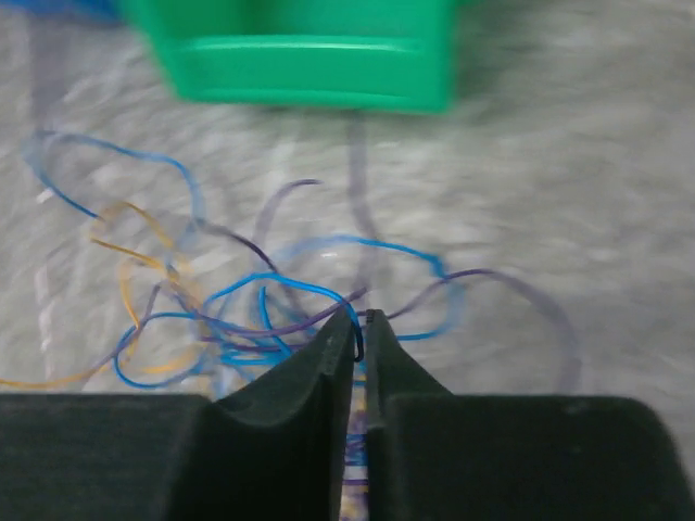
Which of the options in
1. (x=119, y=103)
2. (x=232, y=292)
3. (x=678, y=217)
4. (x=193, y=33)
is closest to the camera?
(x=678, y=217)

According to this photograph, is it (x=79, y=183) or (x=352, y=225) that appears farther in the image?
(x=79, y=183)

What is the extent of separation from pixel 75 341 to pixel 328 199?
169mm

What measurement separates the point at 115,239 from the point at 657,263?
0.260 m

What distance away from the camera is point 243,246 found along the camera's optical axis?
235 mm

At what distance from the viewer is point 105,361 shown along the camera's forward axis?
26.5cm

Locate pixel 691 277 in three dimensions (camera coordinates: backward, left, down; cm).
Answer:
(-17.1, -13.2, 0.6)

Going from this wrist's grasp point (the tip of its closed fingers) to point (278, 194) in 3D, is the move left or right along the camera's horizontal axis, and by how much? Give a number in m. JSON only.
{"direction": "left", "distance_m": 0.036}

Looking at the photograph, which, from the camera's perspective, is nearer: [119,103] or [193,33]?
[193,33]

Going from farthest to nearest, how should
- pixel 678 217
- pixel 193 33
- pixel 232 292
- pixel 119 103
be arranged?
pixel 119 103 → pixel 232 292 → pixel 193 33 → pixel 678 217

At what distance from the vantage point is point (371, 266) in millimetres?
213

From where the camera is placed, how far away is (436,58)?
0.155 m

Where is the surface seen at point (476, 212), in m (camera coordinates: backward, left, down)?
(-0.197, -0.055, -0.021)

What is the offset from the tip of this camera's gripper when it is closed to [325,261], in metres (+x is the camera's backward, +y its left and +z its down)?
(-0.072, 0.014, -0.018)

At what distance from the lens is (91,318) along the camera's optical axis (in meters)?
0.268

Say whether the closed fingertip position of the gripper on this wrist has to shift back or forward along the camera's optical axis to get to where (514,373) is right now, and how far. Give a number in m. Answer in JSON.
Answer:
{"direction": "forward", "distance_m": 0.044}

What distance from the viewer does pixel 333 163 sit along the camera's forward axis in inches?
8.60

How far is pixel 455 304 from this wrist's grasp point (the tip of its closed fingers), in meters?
0.067

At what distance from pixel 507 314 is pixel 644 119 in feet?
0.306

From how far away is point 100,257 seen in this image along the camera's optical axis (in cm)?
26.5

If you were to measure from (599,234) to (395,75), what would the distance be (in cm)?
10.1

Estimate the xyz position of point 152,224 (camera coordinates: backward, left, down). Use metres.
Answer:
(-0.253, 0.102, -0.019)

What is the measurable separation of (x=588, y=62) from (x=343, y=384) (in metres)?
0.170

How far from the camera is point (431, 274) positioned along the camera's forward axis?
204 mm

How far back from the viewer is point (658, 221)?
0.572 feet

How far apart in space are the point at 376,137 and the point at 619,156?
0.101 m
